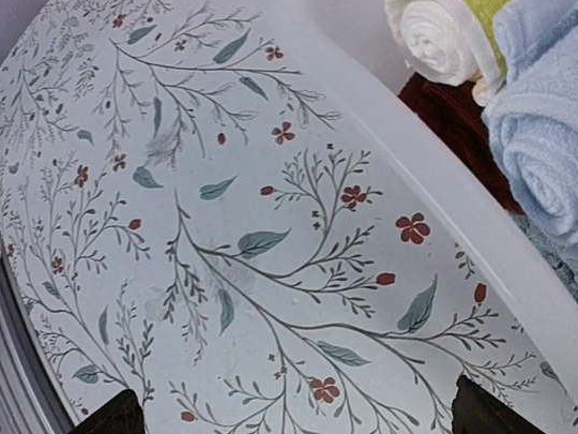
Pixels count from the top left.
In this image, which is closer: the point at (x=28, y=100) or the point at (x=197, y=85)? Answer in a sentence.
Answer: Between the point at (x=28, y=100) and the point at (x=197, y=85), the one closer to the camera is the point at (x=197, y=85).
Is it the point at (x=285, y=95) or the point at (x=530, y=86) that's farther from the camera? Answer in a sentence.
Answer: Of the point at (x=285, y=95) and the point at (x=530, y=86), the camera is farther from the point at (x=285, y=95).
Camera distance of the point at (x=142, y=158), in inches? Answer in a sentence.
Answer: The distance between the lens and the point at (x=142, y=158) is 9.7 inches.
